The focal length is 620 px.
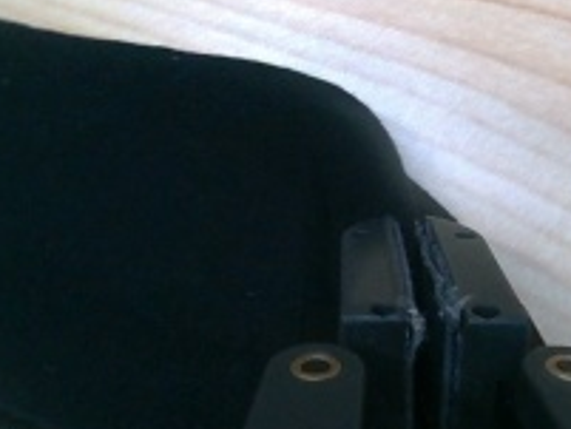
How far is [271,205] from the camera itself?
0.112 metres

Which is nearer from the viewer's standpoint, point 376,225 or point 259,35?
point 376,225

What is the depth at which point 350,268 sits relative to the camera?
0.086m

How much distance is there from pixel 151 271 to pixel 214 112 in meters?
0.034

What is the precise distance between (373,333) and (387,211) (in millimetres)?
33

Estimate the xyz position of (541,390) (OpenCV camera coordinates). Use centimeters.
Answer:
(2.8, 1.9, 6.4)

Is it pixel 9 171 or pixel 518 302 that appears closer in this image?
pixel 518 302

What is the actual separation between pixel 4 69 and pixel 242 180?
2.95 inches

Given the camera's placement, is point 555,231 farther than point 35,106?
No

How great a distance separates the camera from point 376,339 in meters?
0.075

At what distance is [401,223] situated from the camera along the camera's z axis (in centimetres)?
10.0

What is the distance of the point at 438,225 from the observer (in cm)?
9.5

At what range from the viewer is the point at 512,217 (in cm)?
11.8

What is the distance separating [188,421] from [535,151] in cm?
8.4

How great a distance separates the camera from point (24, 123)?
0.143 m

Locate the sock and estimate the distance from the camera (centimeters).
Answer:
(32,228), 12.7 centimeters

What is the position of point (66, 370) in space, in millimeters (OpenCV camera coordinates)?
(-37, 27, 107)

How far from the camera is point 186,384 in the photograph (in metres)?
0.099
